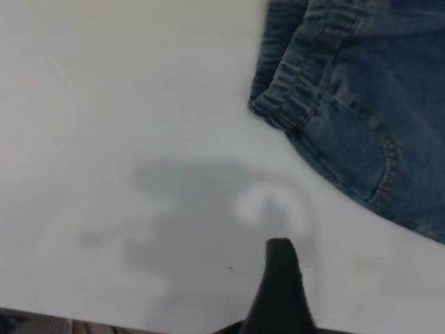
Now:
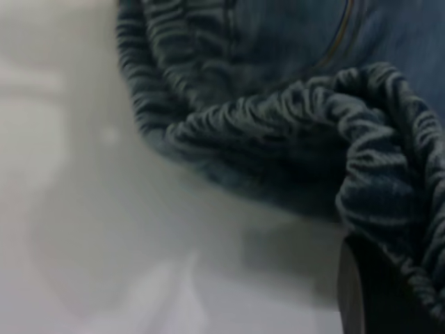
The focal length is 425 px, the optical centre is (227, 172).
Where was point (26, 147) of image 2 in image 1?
[231, 115]
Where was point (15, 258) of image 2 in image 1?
[236, 169]
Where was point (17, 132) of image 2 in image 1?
[226, 109]
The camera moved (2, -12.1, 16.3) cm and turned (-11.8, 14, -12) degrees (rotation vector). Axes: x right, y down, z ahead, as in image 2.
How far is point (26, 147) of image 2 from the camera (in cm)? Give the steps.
Match in image 1: (231, 115)
Lens distortion: small
Without the rotation = (231, 115) rotated by (11.8, -14, 12) degrees = (146, 10)
Parallax in y = 10 − 147 = -137 px
Pixels from centre = 10 − 172 = -162 px
Depth = (focal length × move down − pixels from centre × move ahead) / parallax = (425 × (-12.1) − (-162) × 16.3) / (-137) = (-5142.5 − (-2640.6)) / (-137) = -2501.9 / (-137) = 18.3 cm
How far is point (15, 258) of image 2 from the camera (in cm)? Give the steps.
Match in image 1: (236, 169)
Lens distortion: small
Without the rotation = (236, 169) rotated by (11.8, -14, 12) degrees = (140, 70)
Parallax in y = 70 − 258 = -188 px
Pixels from centre = 70 − 172 = -102 px
Depth = (focal length × move down − pixels from centre × move ahead) / parallax = (425 × (-12.1) − (-102) × 16.3) / (-188) = (-5142.5 − (-1662.6)) / (-188) = -3479.9 / (-188) = 18.5 cm
